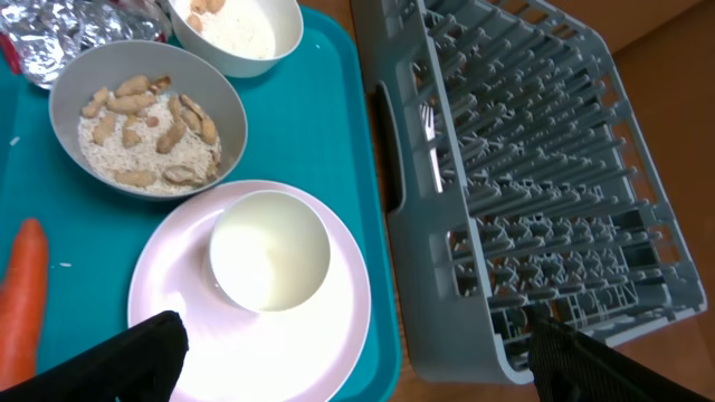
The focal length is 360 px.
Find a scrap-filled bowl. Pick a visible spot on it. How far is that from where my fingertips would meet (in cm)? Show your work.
Where the fingertips would meet: at (354, 330), depth ≈ 9.5 cm
Scrap-filled bowl: at (160, 156), depth ≈ 27.4 cm
Ahead = object depth - fingertip depth = 27.4 - 9.5 = 17.9 cm
Right of the fingertips ≈ -14.9 cm
Down from the fingertips ≈ -6.8 cm
Total distance = √(ahead² + right² + down²) = √(17.9² + (-14.9)² + (-6.8)²) = 24.3 cm
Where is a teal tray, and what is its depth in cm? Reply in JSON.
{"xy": [308, 150], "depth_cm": 36.3}
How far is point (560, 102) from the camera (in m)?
0.527
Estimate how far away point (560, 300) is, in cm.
49.6
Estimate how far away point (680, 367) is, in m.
0.634
